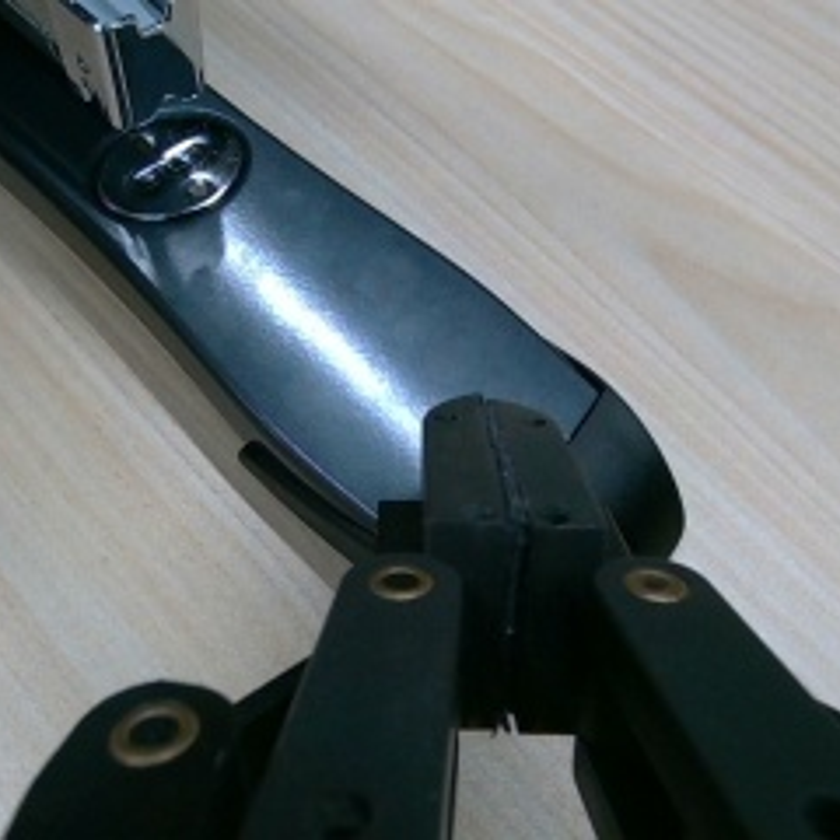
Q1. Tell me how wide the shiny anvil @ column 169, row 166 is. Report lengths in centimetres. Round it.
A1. about 3 cm

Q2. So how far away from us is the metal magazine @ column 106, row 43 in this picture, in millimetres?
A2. about 117 mm

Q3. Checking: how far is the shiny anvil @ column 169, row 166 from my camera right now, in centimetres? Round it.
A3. about 13 cm

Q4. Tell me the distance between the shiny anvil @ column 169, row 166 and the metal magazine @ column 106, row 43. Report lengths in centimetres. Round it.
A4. about 2 cm

